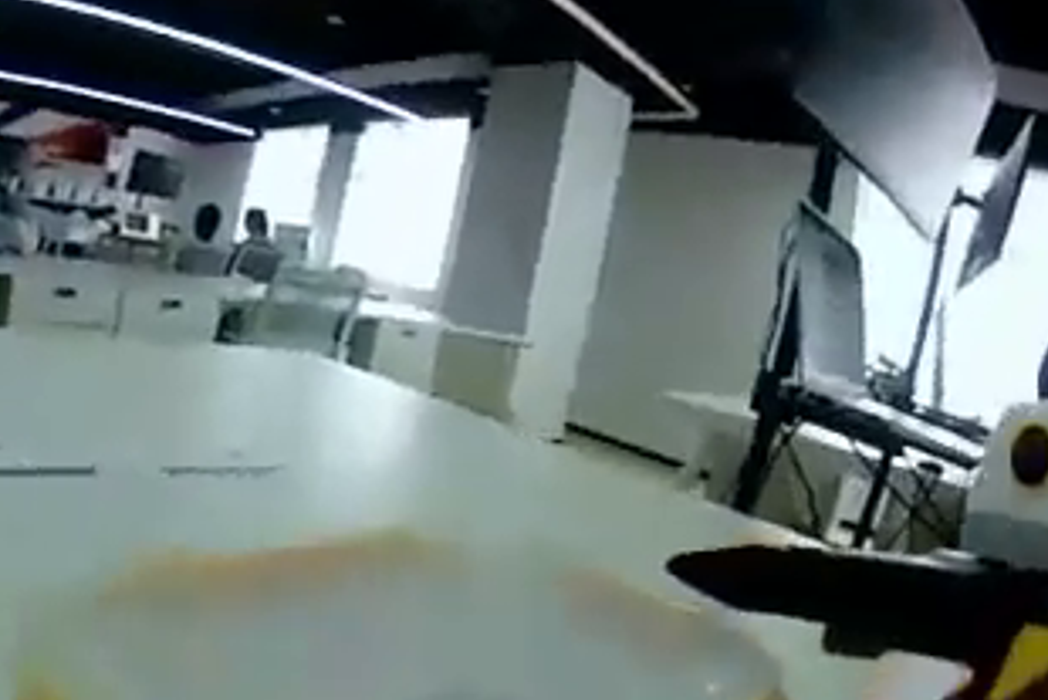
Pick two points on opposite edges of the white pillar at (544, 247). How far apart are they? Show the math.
Real size ≈ 104.2 cm
Endpoints: (459, 230), (601, 259)
Size in pixels = √((601 - 459)² + (259 - 230)²) = 145 px
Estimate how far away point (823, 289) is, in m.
0.88
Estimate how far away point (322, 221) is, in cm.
590.1
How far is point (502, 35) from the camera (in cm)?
443.1
